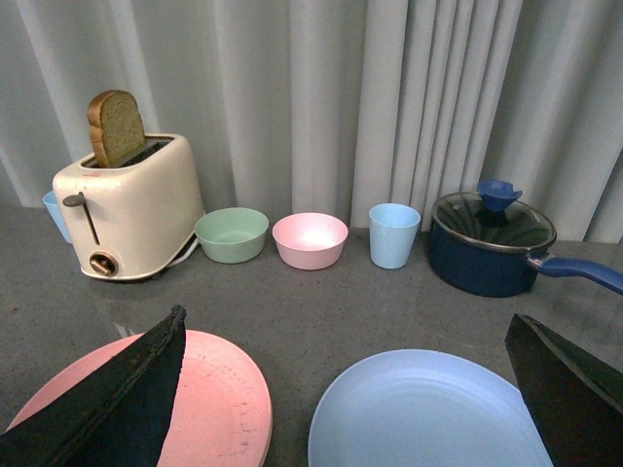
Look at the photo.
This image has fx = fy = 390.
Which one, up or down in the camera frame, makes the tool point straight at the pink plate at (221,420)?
Down.
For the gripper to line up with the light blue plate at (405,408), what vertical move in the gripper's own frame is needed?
Down: 10.6 inches.
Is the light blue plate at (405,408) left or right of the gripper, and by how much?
Right: 3.3 inches.
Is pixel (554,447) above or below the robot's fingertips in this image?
Below.
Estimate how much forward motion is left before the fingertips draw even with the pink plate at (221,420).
6.0 inches.
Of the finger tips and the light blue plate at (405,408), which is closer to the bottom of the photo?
The light blue plate at (405,408).
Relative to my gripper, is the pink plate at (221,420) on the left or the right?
Left.
